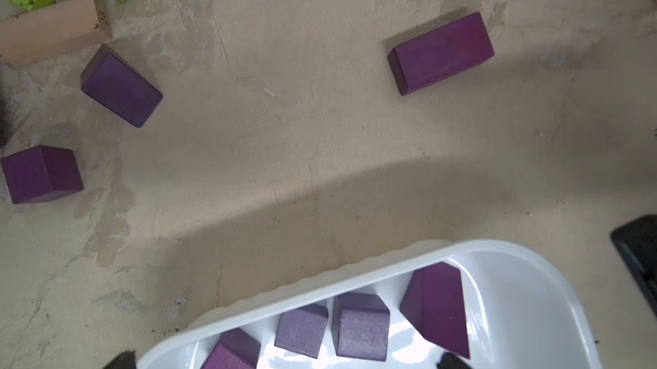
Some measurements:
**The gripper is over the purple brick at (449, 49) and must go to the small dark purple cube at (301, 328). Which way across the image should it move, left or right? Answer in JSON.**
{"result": "left"}

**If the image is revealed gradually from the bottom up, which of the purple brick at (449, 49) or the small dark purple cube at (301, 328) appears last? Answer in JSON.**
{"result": "the purple brick"}

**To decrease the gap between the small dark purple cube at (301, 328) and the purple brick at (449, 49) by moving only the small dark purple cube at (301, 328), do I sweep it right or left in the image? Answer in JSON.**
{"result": "right"}

